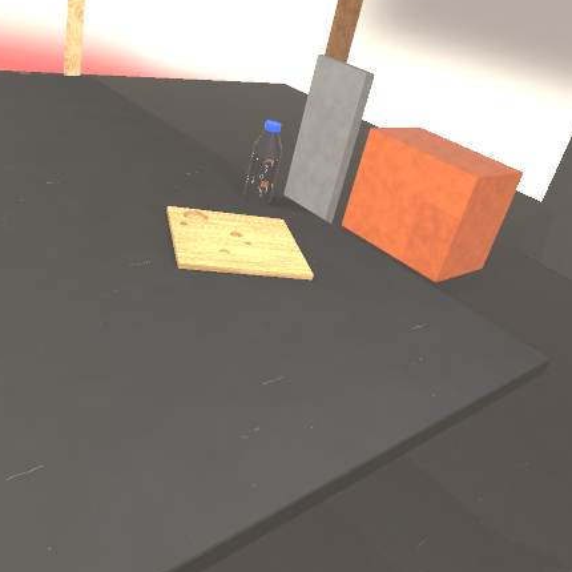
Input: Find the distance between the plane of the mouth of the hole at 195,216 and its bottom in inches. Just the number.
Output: 0.3
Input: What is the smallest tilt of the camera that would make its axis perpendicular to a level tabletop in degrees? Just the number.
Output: 62
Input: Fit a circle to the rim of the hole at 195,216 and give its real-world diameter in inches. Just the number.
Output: 1.8
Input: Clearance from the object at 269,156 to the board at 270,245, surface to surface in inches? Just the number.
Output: 3.4
